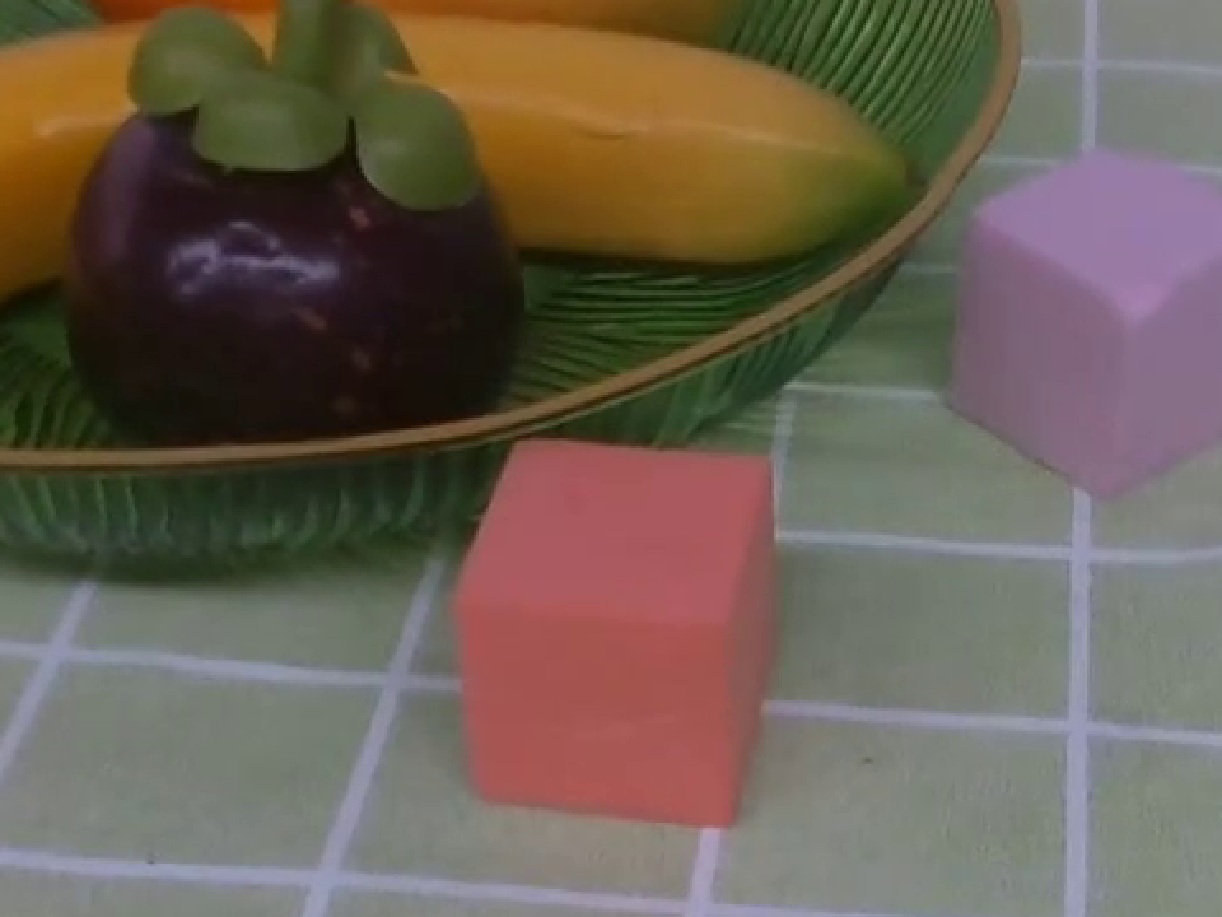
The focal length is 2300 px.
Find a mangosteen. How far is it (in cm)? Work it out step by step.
Location: (299, 306)
Endpoints: (71, 238), (480, 170)
Span in the image = sqrt((480 - 71)^2 + (238 - 170)^2) = 415 px
Actual span: about 5.7 cm
Depth = focal length * actual span / span in the image = 2300 * 5.7 / 415 = 31.6 cm
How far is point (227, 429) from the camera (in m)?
0.319
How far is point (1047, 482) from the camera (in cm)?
35.8
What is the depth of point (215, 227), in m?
0.309
